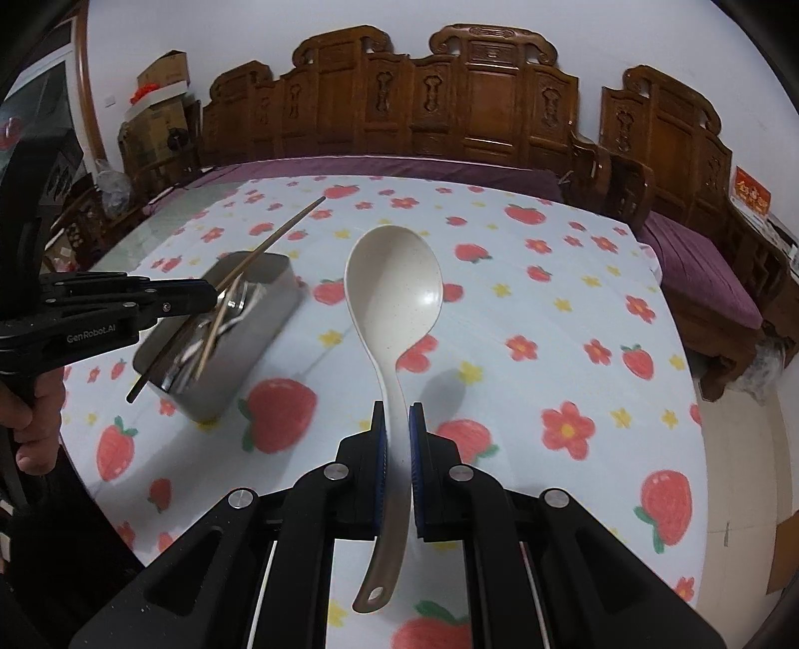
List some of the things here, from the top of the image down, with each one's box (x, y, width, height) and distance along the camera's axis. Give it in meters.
carved wooden sofa: [202, 24, 445, 191], 0.894 m
gray metal utensil box: [133, 251, 169, 171], 0.269 m
wooden chopstick: [193, 275, 49, 106], 0.296 m

